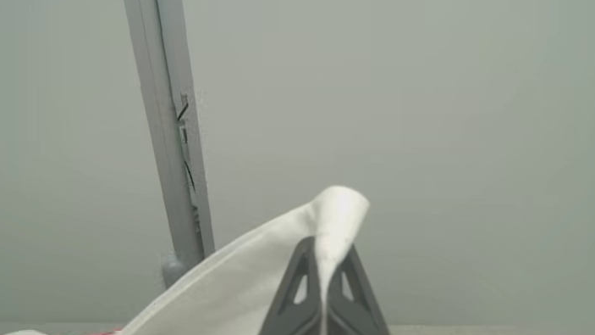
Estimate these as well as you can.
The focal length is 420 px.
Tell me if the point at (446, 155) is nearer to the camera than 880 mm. Yes
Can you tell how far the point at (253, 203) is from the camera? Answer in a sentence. The point at (253, 203) sits 622 mm from the camera.
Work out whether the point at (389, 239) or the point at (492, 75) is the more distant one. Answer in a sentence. Between the point at (389, 239) and the point at (492, 75), the object deeper in the scene is the point at (389, 239).
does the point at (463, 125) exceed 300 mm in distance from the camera Yes
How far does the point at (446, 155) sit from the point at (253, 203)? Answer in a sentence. The real-world distance between the point at (253, 203) and the point at (446, 155) is approximately 283 mm.
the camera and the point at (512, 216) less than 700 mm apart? Yes
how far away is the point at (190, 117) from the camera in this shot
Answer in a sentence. The distance between the lens and the point at (190, 117) is 581 mm.
